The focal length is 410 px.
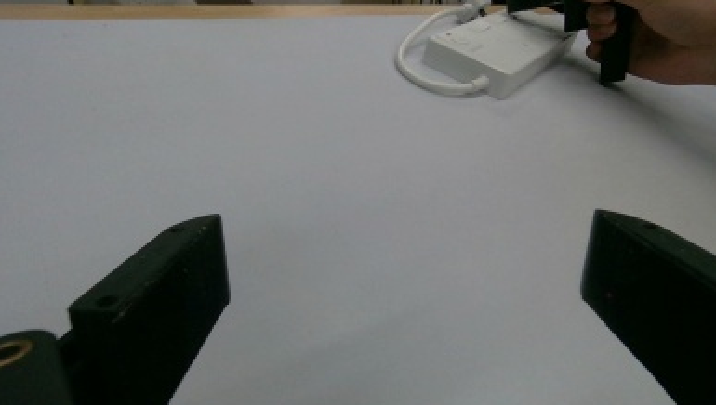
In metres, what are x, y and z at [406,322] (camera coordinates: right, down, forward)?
(0.022, 0.055, 0.183)

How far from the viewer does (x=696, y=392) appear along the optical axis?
0.070 metres

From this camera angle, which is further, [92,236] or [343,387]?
[92,236]

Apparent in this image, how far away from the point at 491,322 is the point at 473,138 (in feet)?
0.530

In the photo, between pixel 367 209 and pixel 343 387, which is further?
pixel 367 209

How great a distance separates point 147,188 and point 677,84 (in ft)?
1.507

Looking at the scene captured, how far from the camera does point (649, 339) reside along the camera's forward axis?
79 millimetres

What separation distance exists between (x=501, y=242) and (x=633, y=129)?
0.233 m

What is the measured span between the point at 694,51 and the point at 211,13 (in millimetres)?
477

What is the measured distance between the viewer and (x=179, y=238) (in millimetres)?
81

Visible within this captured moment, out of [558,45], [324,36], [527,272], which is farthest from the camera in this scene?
[558,45]

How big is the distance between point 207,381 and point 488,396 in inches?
4.39

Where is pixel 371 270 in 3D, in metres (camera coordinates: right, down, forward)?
(0.007, 0.034, 0.202)

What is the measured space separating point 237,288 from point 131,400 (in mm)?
124

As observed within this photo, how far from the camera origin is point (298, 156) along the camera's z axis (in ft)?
0.853

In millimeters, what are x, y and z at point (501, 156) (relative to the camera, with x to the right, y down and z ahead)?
(105, -34, 296)

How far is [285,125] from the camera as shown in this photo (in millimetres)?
283

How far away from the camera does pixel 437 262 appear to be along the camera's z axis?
21.2 centimetres

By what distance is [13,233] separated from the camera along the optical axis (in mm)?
187

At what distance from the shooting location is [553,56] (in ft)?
1.436

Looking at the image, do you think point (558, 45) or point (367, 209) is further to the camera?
point (558, 45)

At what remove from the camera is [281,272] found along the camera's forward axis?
0.193m

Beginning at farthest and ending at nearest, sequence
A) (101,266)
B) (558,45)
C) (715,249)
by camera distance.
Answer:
1. (558,45)
2. (715,249)
3. (101,266)
